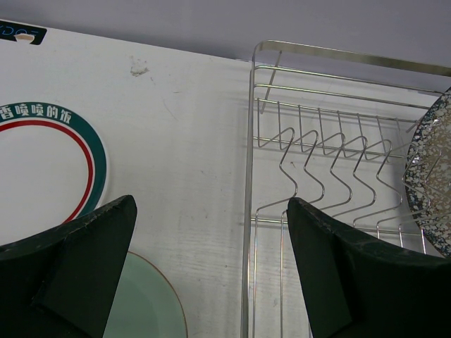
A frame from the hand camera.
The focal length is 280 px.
[request] Keeping the white teal-rimmed plate at (70,155) where it is, which way must the rack at (317,141) be moved to reach it, right or left?
[a] left [b] right
[reply] a
[request] Measured against the mint plate at (148,303), does the white teal-rimmed plate at (70,155) sit left or right in the frame?
[a] left [b] right
[reply] a
[request] To put the mint plate at (148,303) at the rack at (317,141), which way in the frame must it move? Pick up or down.
[a] down [b] up
[reply] b
[request] If you start at the white teal-rimmed plate at (70,155) and move toward the mint plate at (148,303) in the picture, do you go down or up?
[a] down [b] up
[reply] a
[request] Would a 260mm forward shift leave the gripper's fingertips beyond the rack at (317,141)?
[a] No [b] Yes
[reply] b
